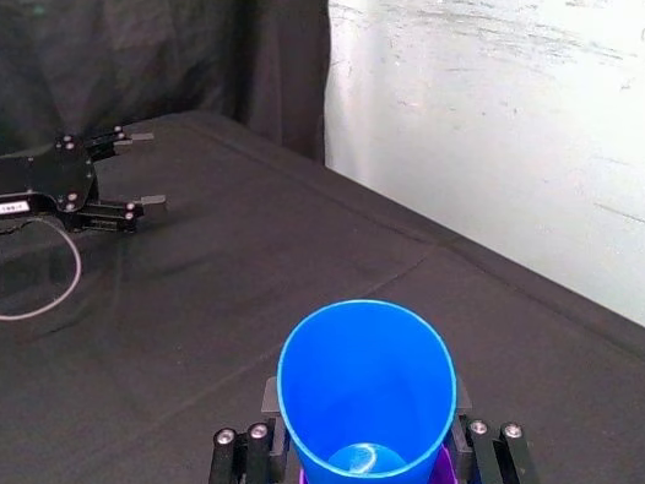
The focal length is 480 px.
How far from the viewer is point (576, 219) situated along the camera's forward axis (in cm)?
67.2

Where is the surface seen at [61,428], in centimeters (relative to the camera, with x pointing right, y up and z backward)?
(-17.7, -12.7, -33.0)

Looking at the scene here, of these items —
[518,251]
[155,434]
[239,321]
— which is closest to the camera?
[155,434]

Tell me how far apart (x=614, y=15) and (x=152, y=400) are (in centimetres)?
62.5

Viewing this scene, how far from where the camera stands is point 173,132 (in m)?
0.779

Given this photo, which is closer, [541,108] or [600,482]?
[600,482]

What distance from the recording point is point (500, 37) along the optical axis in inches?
26.30

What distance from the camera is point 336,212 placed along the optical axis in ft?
1.823

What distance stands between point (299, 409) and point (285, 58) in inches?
30.38

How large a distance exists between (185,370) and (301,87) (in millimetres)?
620

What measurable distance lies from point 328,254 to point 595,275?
43.1cm

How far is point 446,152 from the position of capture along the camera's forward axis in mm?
824

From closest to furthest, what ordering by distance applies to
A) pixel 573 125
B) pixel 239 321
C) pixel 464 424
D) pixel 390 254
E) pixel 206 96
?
1. pixel 464 424
2. pixel 239 321
3. pixel 390 254
4. pixel 573 125
5. pixel 206 96

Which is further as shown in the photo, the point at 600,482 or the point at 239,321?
the point at 239,321

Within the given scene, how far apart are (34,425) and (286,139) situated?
0.686 meters

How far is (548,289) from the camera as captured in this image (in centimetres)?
42.7

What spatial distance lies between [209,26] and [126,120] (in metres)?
0.206

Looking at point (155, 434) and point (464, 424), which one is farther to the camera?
point (155, 434)

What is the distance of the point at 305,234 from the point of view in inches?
20.41

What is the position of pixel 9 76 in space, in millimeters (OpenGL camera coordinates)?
(-455, 241, -706)

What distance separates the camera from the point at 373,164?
99.8 centimetres

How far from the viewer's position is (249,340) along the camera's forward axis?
0.393 m

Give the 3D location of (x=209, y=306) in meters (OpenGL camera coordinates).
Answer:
(-0.100, -0.057, -0.428)
